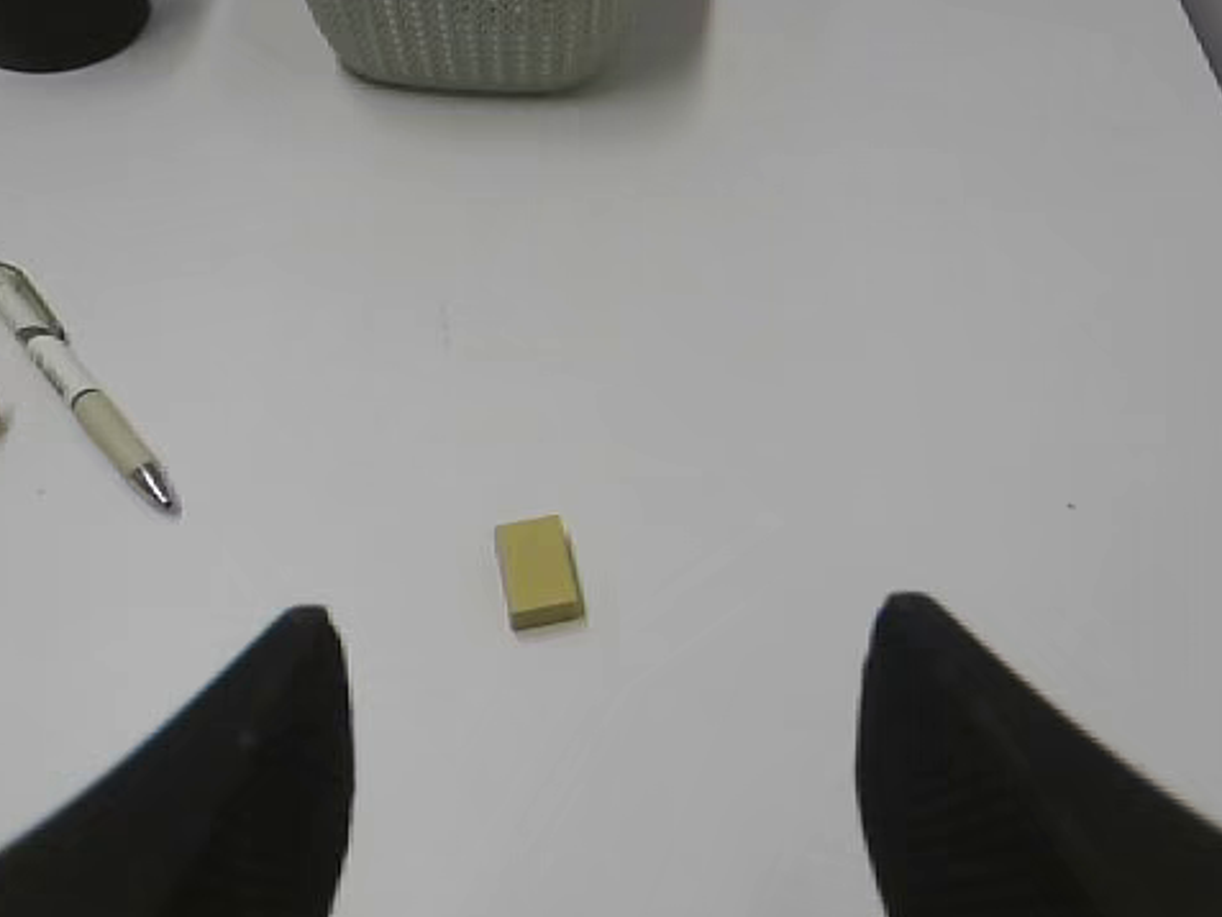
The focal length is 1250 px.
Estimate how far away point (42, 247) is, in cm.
47.1
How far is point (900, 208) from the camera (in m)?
0.492
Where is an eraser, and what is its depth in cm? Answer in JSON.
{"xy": [541, 569], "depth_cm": 37.7}
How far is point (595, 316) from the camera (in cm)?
45.5
